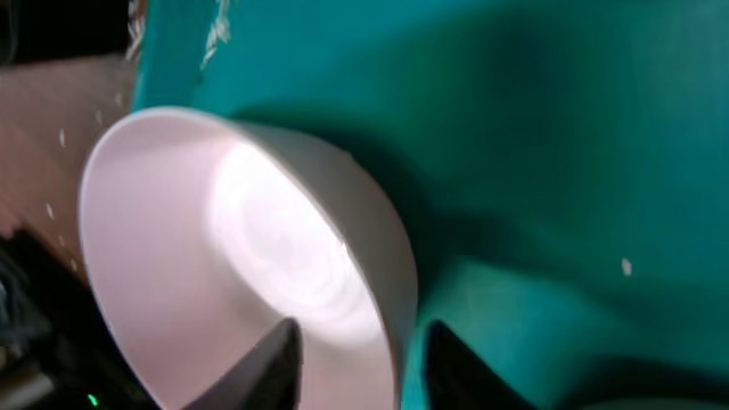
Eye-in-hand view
Is pixel (x=622, y=101) or pixel (x=419, y=91) the nearer one?
=> pixel (x=622, y=101)
Find the real distance, not the image one, between pixel (x=532, y=180) and pixel (x=419, y=91). Use cm. Just the number.
=> 4.1
What's farther from the viewpoint: pixel (x=635, y=317) or pixel (x=155, y=292)?
=> pixel (x=155, y=292)
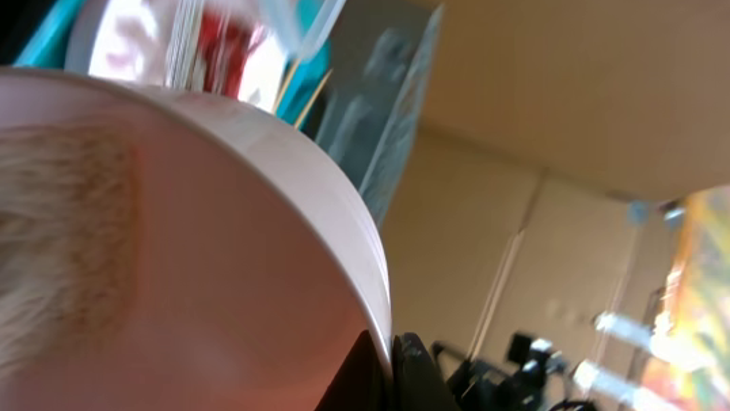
Is pixel (x=308, y=52) or pixel (x=97, y=170) the nearer one?
=> pixel (x=97, y=170)
Find the real distance, not the image one, between pixel (x=386, y=37) and pixel (x=685, y=96). Use cm. Just the number.
=> 52.0
What's farther from the viewpoint: pixel (x=685, y=96) or pixel (x=251, y=220)?
=> pixel (x=685, y=96)
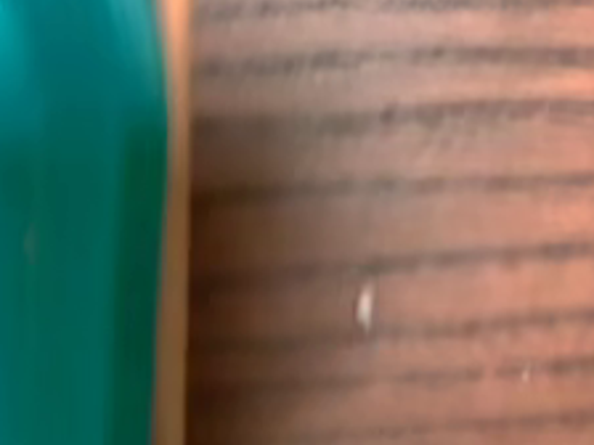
Find the real distance, not the image one, between pixel (x=377, y=340) and pixel (x=224, y=41). Use cm. Just the number.
=> 4.2
